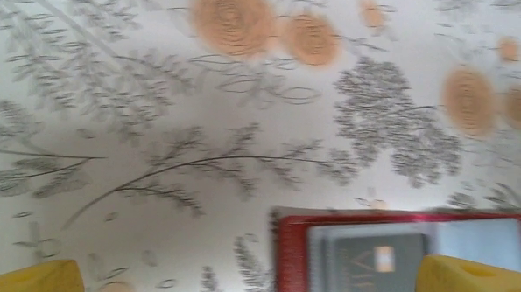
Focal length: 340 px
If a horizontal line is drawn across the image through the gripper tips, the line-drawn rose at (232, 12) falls above it.
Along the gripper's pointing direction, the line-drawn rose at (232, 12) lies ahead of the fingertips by 103 mm.
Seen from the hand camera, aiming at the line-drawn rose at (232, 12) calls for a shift up.
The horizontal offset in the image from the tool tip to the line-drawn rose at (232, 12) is 8 mm to the left.
